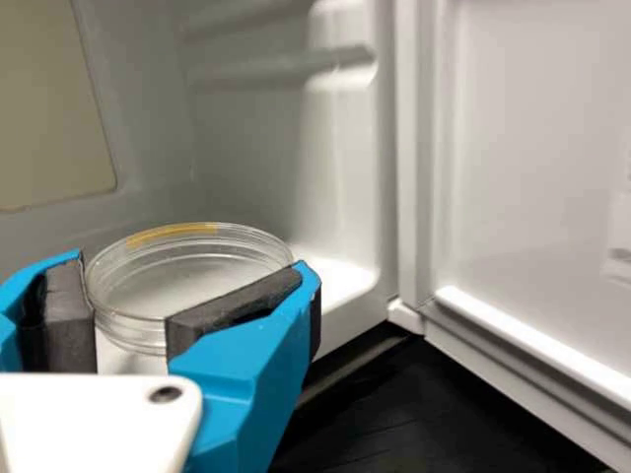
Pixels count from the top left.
What distance is the spot at pixel x=522, y=104 from the camera at? A rough figure will do.
20 cm
Is the spot at pixel x=572, y=240 set back farther from the camera than the spot at pixel x=498, y=307? Reply YES or NO.
NO
which of the spot at pixel x=352, y=24 and the spot at pixel x=215, y=120 does the camera see from farther away
The spot at pixel x=215, y=120
Quick one: the spot at pixel x=115, y=169 or the spot at pixel x=261, y=113, which is farther out from the camera?
The spot at pixel x=115, y=169
Determine the distance from the spot at pixel x=215, y=120 to the spot at pixel x=261, y=113. A rough figure will do.
9 cm
